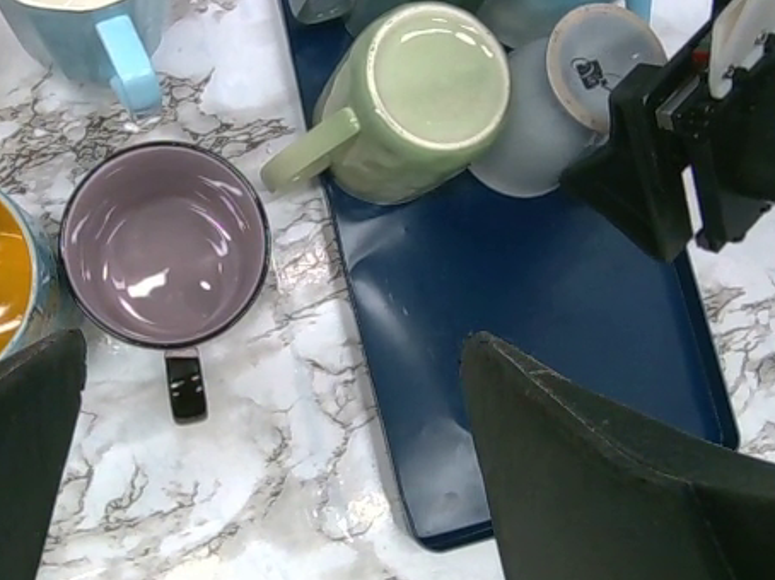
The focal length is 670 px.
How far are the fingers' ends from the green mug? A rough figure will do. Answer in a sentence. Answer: The separation between the fingertips and the green mug measures 19 cm.
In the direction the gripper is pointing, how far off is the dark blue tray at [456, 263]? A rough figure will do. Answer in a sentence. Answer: The approach-axis offset between the TCP and the dark blue tray at [456, 263] is 17 cm.
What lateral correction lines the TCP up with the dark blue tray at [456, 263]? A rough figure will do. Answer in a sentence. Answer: Lining my fingers up with the dark blue tray at [456, 263] takes a sideways move of 10 cm to the right.
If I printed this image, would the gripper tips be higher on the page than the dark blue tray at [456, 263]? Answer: No.
